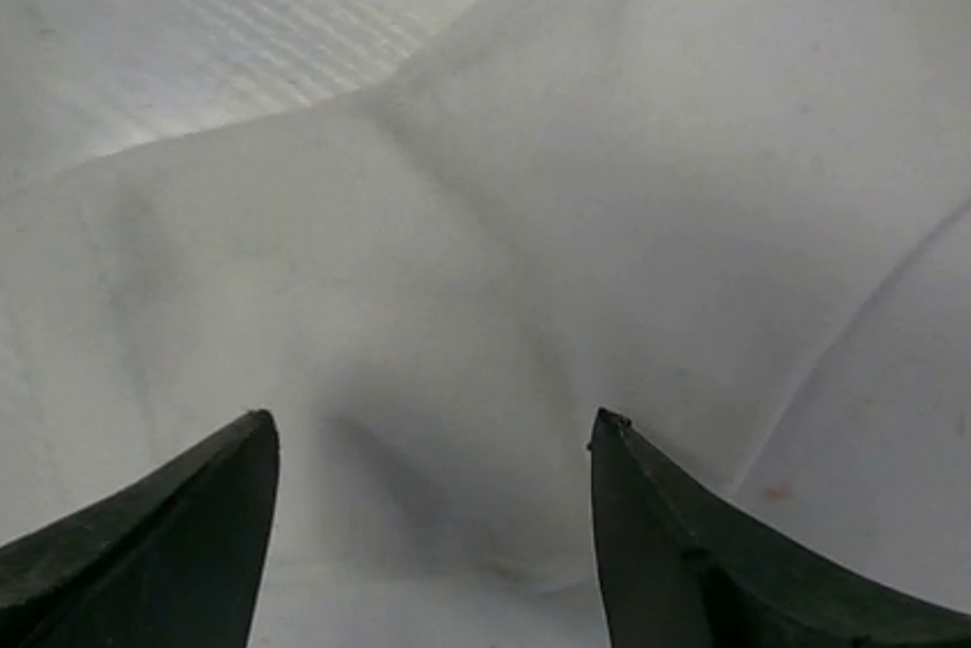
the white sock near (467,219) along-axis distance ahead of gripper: 1.5 inches.
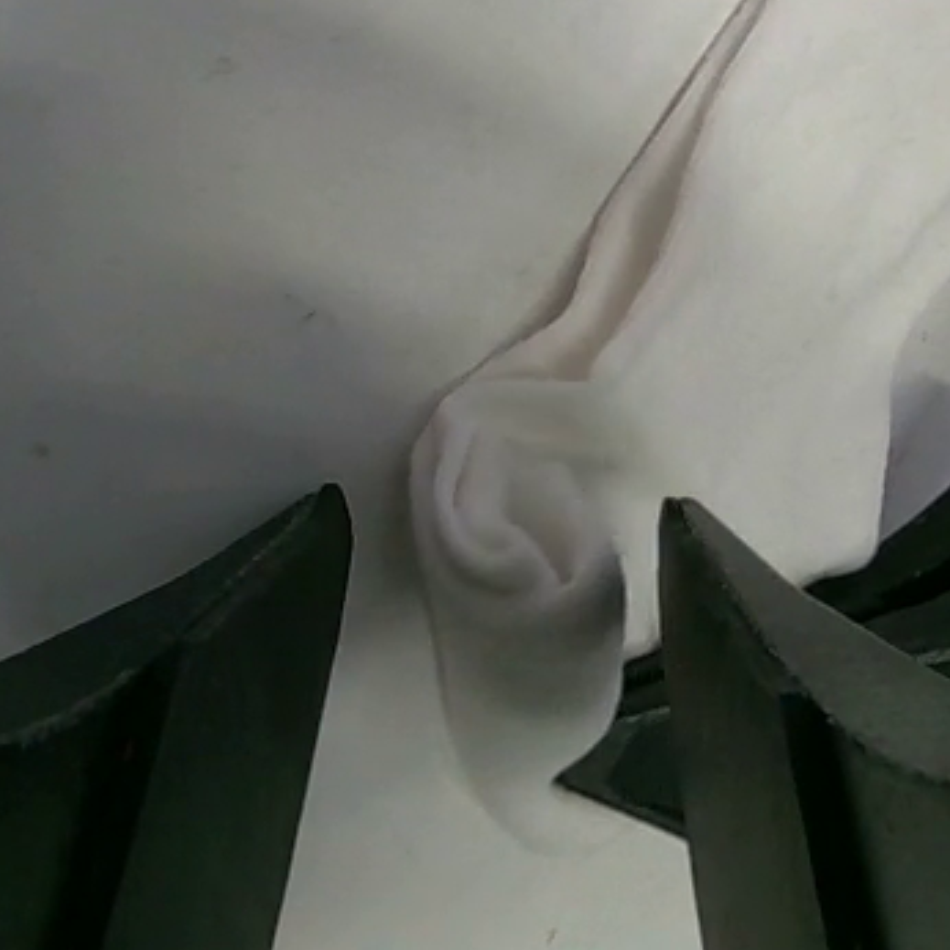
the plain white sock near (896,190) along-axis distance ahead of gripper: 3.0 inches.
